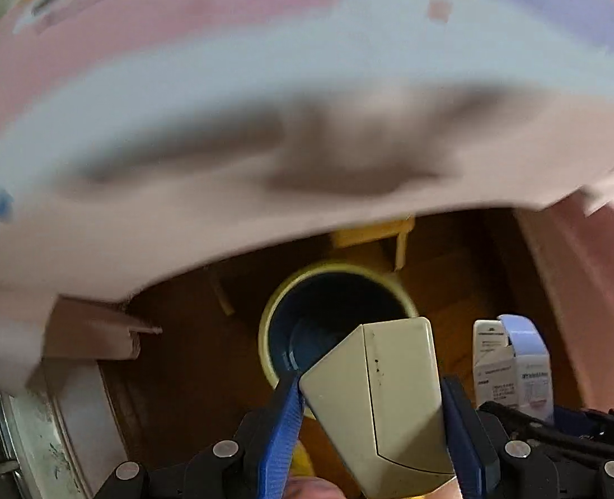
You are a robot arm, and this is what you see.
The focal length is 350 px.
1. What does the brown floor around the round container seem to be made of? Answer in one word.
Wood
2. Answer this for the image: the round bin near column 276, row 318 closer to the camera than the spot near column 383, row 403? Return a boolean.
false
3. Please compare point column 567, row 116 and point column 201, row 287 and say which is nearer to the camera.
point column 567, row 116
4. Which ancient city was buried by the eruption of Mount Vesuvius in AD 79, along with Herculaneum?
The Roman city of Pompeii was buried by that eruption.
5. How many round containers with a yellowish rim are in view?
Just one
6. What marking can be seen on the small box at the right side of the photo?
It has small lines of dark printed text on it.
